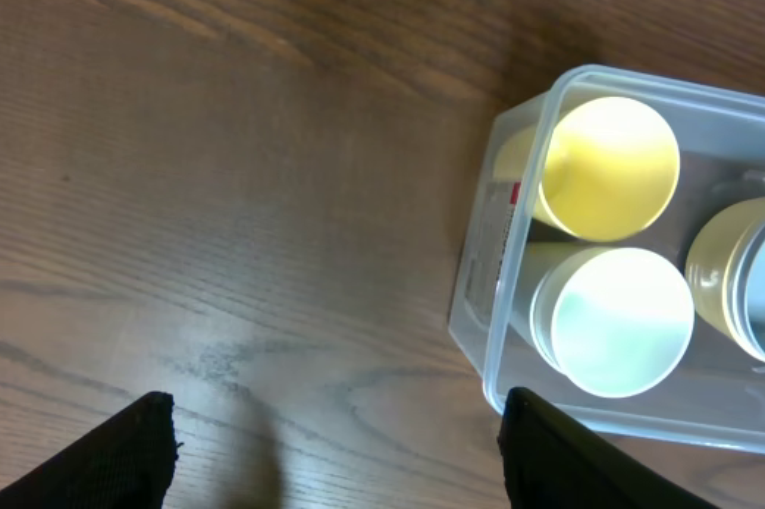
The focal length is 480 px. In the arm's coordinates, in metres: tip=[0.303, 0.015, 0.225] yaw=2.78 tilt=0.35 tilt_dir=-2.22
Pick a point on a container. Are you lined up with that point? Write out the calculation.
Container: pixel (721, 405)
Spot straight below the gripper: (292, 251)
Gap right in the picture ≈ 0.339 m
Gap up in the picture ≈ -0.125 m
Picture right, in the arm's axes = (cos(yaw), sin(yaw)) = (cos(2.78), sin(2.78)) = (-0.935, 0.354)
Picture up, in the arm's axes = (-sin(yaw), cos(yaw)) = (-0.354, -0.935)
Move = gap right * picture right + gap up * picture up = 0.339 * (-0.935, 0.354) + (-0.125) * (-0.354, -0.935) = (-0.273, 0.237) m
Target = tip + move = (0.303, 0.015) + (-0.273, 0.237) = (0.030, 0.252) m
Distance to move = sqrt((-0.273)^2 + 0.237^2) = 0.362 m
Lined up (within 0.02 m)? 0.362 >= 0.02, so no
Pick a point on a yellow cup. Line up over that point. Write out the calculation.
Yellow cup: pixel (607, 188)
Spot straight below the gripper: (292, 251)
Gap right in the picture ≈ 0.188 m
Gap up in the picture ≈ 0.045 m
Picture right, in the arm's axes = (cos(yaw), sin(yaw)) = (cos(2.78), sin(2.78)) = (-0.935, 0.354)
Picture up, in the arm's axes = (-sin(yaw), cos(yaw)) = (-0.354, -0.935)
Move = gap right * picture right + gap up * picture up = 0.188 * (-0.935, 0.354) + 0.045 * (-0.354, -0.935) = (-0.192, 0.024) m
Target = tip + move = (0.303, 0.015) + (-0.192, 0.024) = (0.111, 0.039) m
Distance to move = sqrt((-0.192)^2 + 0.024^2) = 0.193 m
Lined up before moving (within 0.02 m)? 0.193 >= 0.02, so no
